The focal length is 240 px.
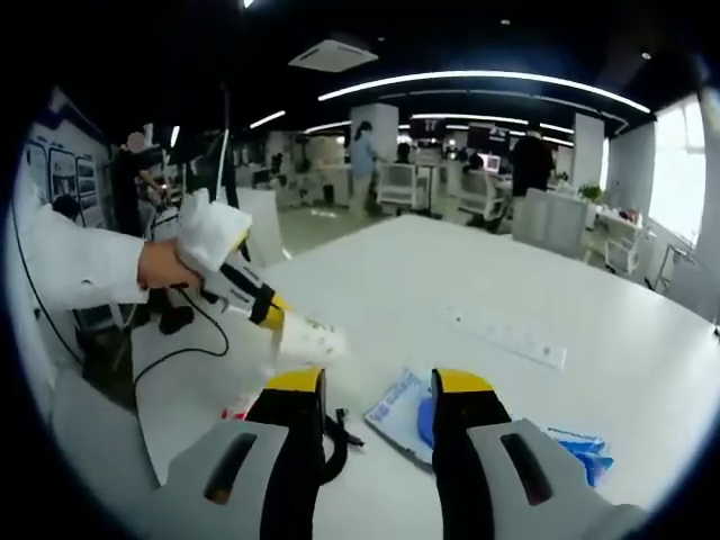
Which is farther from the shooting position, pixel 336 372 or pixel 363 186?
pixel 363 186

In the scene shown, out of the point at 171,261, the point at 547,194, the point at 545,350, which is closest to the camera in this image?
the point at 171,261

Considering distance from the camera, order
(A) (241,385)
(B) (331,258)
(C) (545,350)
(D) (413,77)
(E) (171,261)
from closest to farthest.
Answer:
(E) (171,261) → (A) (241,385) → (C) (545,350) → (B) (331,258) → (D) (413,77)

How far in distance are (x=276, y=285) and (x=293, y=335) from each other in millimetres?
359

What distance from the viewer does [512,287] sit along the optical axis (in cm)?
54.0

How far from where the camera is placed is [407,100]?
4518 mm

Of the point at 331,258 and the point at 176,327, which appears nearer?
the point at 176,327

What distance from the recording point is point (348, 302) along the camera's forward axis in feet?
1.664

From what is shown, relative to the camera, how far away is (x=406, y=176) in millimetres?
2769

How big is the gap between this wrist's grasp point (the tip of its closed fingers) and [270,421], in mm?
82

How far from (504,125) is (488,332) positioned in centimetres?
552.8

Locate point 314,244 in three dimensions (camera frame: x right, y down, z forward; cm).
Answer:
(-69.7, -20.7, 278.7)

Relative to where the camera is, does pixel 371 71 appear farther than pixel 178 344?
Yes

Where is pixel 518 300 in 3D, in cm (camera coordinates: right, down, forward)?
(34.4, 9.2, 48.7)

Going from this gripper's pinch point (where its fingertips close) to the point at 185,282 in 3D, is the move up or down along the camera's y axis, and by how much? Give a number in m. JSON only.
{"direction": "up", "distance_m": 0.032}

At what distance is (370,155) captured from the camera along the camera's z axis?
3260mm

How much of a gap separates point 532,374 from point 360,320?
0.336m

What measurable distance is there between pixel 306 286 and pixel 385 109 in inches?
206.07

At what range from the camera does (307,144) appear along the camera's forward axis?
15.144ft

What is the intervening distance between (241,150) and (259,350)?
5.120 metres

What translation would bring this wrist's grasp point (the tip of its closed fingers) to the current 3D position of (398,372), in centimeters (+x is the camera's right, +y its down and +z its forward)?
(2.8, 11.5, 20.9)

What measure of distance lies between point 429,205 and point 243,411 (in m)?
3.631

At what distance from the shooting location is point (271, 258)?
2041 millimetres

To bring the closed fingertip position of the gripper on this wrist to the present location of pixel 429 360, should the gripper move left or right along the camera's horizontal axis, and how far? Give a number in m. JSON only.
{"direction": "right", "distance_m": 0.079}

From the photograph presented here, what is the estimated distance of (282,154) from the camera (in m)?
4.662

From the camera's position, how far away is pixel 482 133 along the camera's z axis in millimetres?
2661

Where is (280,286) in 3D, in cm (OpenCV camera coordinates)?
(-22.8, 6.0, 55.9)
